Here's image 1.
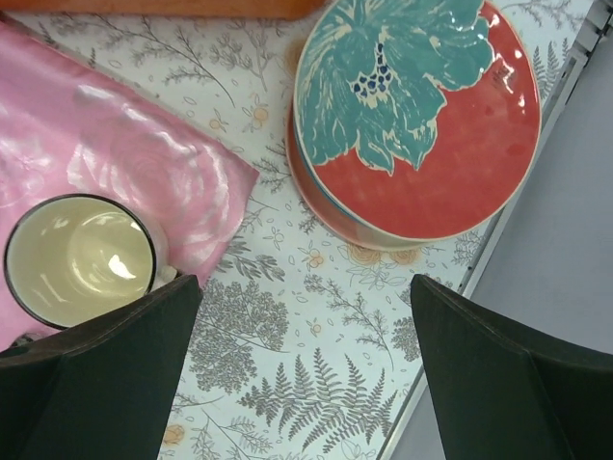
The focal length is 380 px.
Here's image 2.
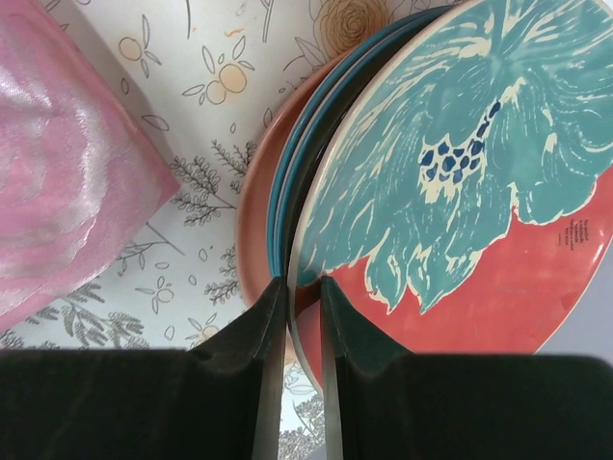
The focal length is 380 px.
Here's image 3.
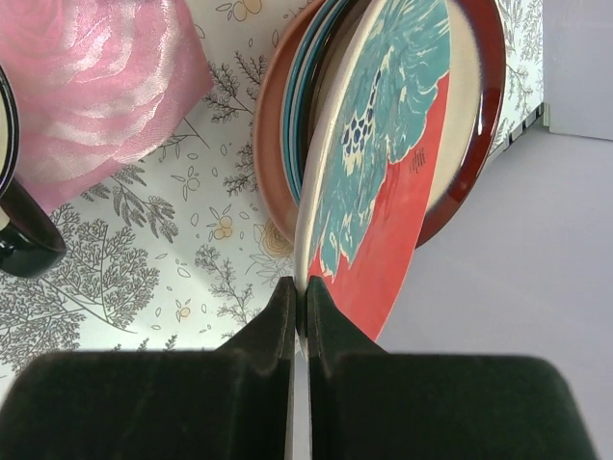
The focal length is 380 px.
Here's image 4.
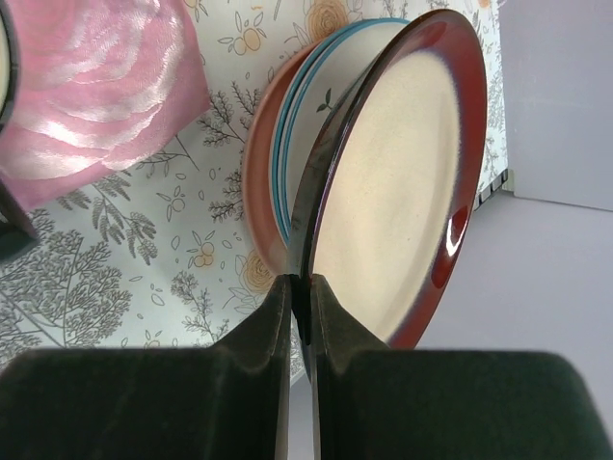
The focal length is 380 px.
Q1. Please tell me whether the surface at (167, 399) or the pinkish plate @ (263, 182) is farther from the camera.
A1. the pinkish plate @ (263, 182)

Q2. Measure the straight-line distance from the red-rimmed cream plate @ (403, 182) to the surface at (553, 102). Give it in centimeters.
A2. 33.0 cm

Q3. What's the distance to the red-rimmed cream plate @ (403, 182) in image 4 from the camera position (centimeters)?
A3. 22.0 cm

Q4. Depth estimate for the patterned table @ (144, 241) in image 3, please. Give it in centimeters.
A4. 23.5 cm

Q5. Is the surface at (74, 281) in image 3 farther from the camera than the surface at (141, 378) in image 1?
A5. yes

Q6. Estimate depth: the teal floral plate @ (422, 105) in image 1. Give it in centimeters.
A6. 32.1 cm

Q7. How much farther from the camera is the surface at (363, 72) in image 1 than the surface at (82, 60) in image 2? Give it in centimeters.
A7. 18.2 cm

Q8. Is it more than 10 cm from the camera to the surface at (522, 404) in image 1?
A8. no

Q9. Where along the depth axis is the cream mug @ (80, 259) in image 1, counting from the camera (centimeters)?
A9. 23.9 cm

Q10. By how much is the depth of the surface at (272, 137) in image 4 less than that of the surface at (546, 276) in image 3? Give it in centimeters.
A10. 12.1 cm

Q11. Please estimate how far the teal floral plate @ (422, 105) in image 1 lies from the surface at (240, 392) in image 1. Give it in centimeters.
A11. 30.3 cm

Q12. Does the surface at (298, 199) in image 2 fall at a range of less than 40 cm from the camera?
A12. yes

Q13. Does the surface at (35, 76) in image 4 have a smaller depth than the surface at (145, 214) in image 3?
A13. yes

